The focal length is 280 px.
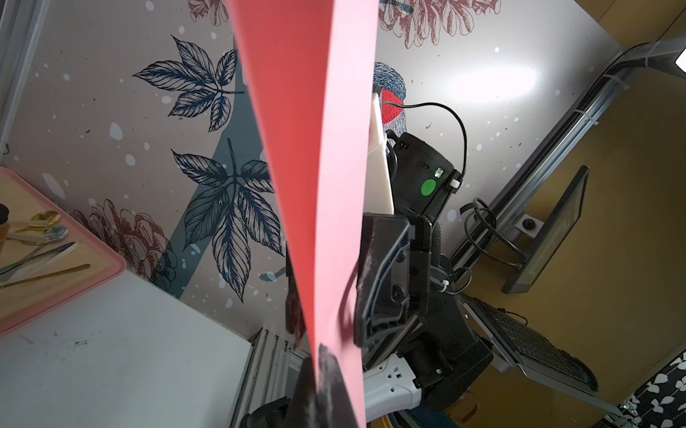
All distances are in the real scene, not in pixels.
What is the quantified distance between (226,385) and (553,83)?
865 millimetres

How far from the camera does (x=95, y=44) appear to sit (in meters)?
0.52

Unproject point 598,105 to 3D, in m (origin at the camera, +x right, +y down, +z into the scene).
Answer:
(0.493, -0.199, 0.599)

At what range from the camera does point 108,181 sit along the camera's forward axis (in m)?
0.60

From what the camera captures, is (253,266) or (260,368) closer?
(260,368)

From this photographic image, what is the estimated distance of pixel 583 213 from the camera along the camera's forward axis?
74.8 centimetres

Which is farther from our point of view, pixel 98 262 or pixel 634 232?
pixel 634 232

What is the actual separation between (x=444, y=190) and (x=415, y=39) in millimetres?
431

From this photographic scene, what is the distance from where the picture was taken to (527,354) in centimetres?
56.4

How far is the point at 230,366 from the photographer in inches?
23.30

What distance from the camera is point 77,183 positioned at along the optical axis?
1.969 ft

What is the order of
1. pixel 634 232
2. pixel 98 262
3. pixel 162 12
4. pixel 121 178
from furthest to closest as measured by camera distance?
pixel 634 232
pixel 121 178
pixel 98 262
pixel 162 12

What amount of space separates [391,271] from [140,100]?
2.116 feet

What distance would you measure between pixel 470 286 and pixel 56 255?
91.0 centimetres

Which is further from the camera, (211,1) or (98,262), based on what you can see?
(98,262)

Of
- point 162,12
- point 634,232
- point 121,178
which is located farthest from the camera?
point 634,232

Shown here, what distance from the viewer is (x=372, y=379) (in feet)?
1.45

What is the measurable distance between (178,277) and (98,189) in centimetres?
26.5

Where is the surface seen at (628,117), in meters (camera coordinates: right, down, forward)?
(0.631, -0.202, 0.693)

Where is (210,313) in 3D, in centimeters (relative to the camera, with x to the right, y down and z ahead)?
(-34.7, 24.4, 72.2)

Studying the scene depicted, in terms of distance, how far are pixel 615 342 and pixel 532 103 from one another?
0.68 metres

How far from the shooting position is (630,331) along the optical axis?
0.85 m

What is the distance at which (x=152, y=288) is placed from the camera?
610 mm
